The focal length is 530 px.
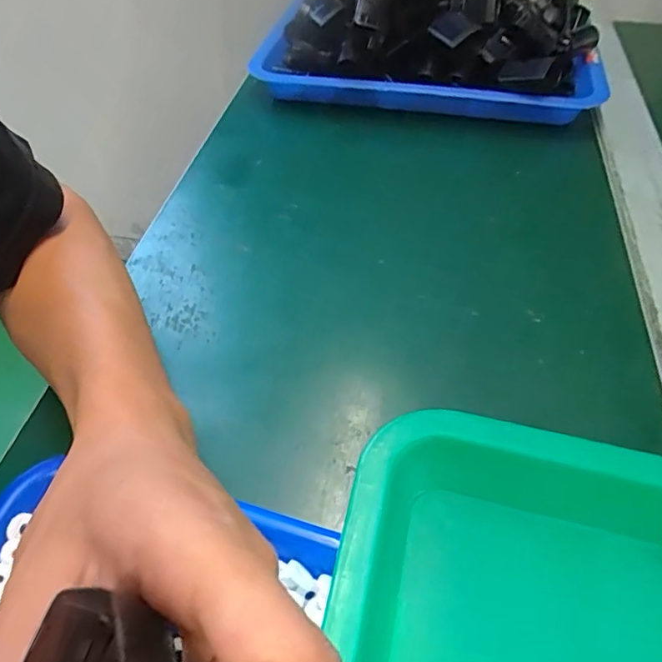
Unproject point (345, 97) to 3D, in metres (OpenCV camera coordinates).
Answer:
(0.013, -0.225, 0.516)

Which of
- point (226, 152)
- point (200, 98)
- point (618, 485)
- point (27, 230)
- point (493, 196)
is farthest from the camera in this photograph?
point (200, 98)

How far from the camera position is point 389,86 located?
495mm

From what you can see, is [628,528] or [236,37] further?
[236,37]

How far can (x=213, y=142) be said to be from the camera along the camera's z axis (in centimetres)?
49.3

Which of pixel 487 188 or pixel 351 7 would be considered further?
pixel 351 7

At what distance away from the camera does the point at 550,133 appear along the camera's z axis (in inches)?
19.62

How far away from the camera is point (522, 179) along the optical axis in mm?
445

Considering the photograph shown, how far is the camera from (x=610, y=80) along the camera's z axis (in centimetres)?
51.0

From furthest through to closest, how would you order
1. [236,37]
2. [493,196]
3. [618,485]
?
[236,37] → [493,196] → [618,485]

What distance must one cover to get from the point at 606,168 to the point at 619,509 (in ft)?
1.079

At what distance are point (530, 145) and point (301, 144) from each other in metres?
0.203

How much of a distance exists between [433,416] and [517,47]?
0.442 m

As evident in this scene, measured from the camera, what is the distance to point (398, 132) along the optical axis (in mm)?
497

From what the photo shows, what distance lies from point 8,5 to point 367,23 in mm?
1121

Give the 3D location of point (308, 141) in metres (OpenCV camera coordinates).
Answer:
(-0.021, -0.175, 0.490)

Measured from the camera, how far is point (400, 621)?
21.9 centimetres

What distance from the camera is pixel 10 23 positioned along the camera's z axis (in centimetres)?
121.0

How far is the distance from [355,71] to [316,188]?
135mm

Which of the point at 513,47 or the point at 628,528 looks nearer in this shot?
the point at 628,528

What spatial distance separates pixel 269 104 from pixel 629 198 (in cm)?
34.2

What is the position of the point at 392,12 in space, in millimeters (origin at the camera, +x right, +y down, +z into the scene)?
(58, -309, 521)

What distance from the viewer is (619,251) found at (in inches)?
15.30
